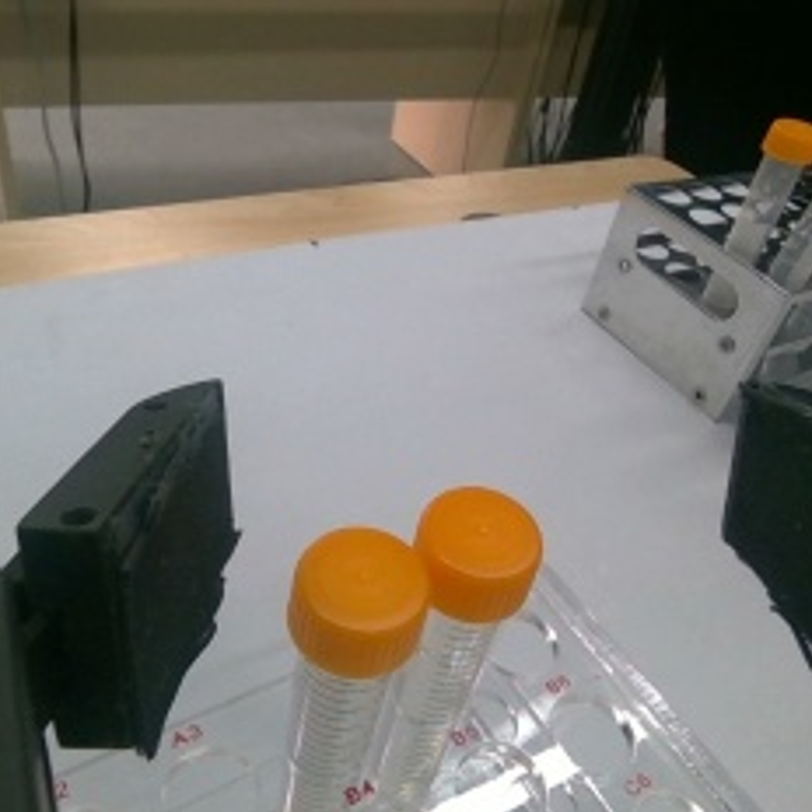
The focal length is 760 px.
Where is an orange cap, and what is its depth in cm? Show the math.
Location: (477, 544)
Opposite edges: (477, 488), (477, 621)
Size in the image = 621 - 488 = 133 px
Real size ~ 2.2 cm
Depth = focal length * real size / size in the image = 760 * 2.2 / 133 = 12.6 cm
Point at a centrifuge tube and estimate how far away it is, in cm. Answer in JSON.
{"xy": [358, 596], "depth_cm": 11.1}
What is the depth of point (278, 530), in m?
0.274
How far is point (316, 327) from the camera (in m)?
0.372
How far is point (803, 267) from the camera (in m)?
0.324
